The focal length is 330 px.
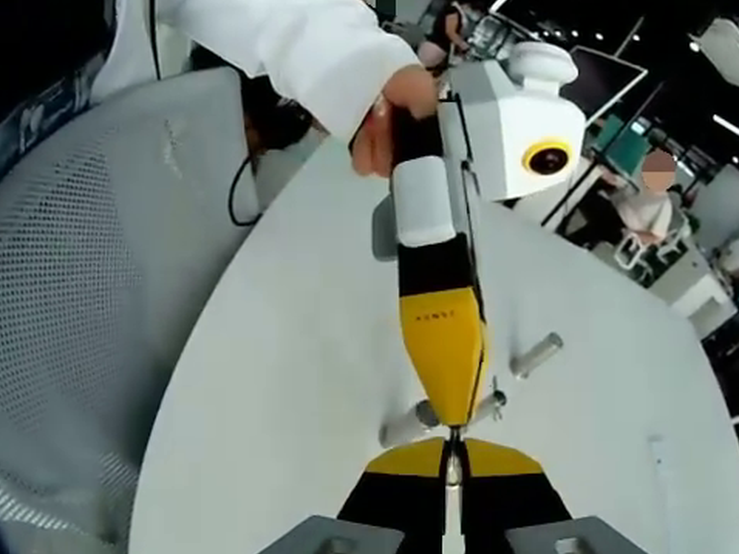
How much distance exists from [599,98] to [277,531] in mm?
836

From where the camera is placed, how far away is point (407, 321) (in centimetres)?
11.2

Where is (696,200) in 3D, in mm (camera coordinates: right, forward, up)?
(4746, 2983, 1293)

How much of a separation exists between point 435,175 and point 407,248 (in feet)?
0.092

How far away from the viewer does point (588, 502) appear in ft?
0.724

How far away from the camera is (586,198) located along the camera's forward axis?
1.962 m

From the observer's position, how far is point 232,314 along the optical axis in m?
0.263

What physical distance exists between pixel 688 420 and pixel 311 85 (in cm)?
76.2

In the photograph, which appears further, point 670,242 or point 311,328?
point 670,242

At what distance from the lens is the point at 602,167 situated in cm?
163.6

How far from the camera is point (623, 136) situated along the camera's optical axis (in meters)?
1.284

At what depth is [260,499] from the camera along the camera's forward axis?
0.174 metres

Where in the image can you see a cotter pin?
[453,465]

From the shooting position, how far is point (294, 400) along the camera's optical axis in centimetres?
23.2

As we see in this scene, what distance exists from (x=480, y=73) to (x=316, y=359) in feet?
0.757

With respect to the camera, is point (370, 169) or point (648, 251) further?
point (648, 251)

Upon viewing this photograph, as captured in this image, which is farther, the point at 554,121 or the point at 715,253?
the point at 715,253

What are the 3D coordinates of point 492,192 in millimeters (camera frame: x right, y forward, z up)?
(69, 175, 49)
